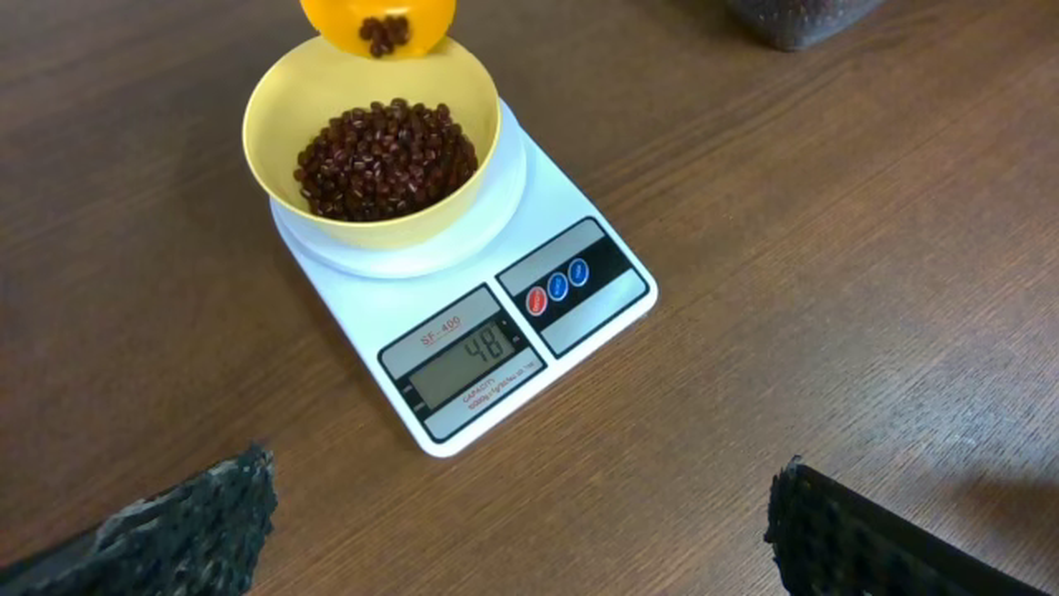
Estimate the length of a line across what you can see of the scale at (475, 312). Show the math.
True size ≈ 15.1 cm
Opposite edges: (348, 337), (574, 186)
Size in pixels = sqrt((574 - 348)^2 + (337 - 186)^2) = 272 px
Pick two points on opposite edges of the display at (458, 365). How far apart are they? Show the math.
True size ≈ 5.2 cm
Opposite edges: (420, 393), (503, 334)
Size in pixels = sqrt((503 - 420)^2 + (393 - 334)^2) = 102 px
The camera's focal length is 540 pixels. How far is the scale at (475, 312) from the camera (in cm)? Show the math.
Distance = focal length * true size / size in pixels = 540 * 15.1 / 272 = 30.0 cm
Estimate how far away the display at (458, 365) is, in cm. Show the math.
Distance = focal length * true size / size in pixels = 540 * 5.2 / 102 = 27.5 cm
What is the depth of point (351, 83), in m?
0.291
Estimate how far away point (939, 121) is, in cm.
38.2
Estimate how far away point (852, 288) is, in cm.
32.4
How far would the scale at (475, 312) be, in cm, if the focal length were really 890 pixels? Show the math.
Distance = focal length * true size / size in pixels = 890 * 15.1 / 272 = 49.4 cm
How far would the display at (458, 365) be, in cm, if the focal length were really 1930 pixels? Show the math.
Distance = focal length * true size / size in pixels = 1930 * 5.2 / 102 = 98.4 cm
